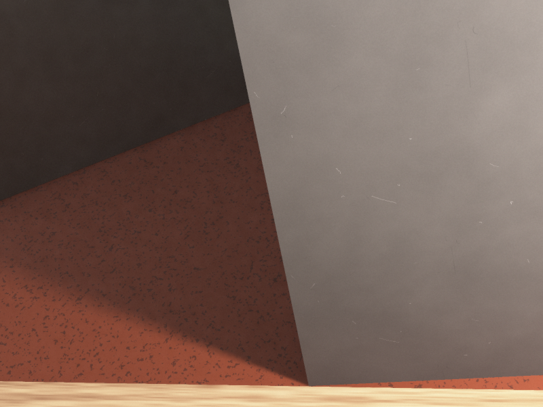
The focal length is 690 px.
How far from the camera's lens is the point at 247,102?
2.625ft

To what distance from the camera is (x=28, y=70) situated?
665mm

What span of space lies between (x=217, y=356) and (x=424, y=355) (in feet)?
0.57

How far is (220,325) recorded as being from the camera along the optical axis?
596 millimetres

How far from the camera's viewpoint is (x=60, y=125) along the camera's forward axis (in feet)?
2.36

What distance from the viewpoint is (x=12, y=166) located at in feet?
2.38

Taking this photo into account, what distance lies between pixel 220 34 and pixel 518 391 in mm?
579

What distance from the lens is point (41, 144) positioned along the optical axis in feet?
2.37

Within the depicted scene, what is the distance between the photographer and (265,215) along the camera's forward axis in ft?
2.23

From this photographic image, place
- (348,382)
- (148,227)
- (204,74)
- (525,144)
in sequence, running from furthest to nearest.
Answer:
(204,74), (148,227), (348,382), (525,144)

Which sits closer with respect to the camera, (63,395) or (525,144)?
(63,395)

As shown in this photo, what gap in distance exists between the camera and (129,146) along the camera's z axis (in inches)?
30.33

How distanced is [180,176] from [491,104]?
44.8 centimetres

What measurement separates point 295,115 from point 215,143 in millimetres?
425

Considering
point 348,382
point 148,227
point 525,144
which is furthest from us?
point 148,227

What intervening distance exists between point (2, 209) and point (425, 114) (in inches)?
21.29

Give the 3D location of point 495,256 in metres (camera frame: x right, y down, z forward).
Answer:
(0.137, 0.033, 0.423)

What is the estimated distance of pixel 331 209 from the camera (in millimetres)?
396

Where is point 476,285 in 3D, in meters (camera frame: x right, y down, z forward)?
(0.132, 0.053, 0.444)

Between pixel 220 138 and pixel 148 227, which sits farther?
pixel 220 138

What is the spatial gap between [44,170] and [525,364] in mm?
516

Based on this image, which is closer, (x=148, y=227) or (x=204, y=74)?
(x=148, y=227)

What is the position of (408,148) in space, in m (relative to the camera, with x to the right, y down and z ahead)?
(0.072, -0.029, 0.360)
